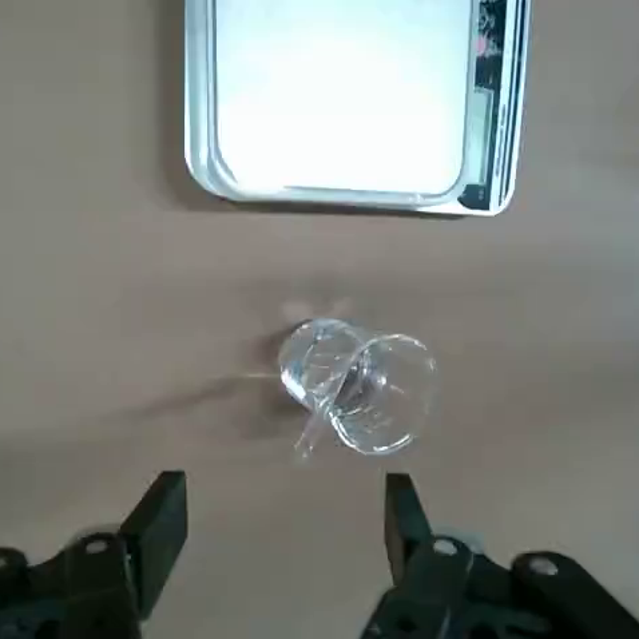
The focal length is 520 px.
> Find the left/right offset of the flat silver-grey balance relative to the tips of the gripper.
right: 0.7 inches
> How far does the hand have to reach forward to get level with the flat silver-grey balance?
4.3 inches
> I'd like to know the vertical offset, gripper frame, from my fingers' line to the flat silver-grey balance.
up: 5.8 inches
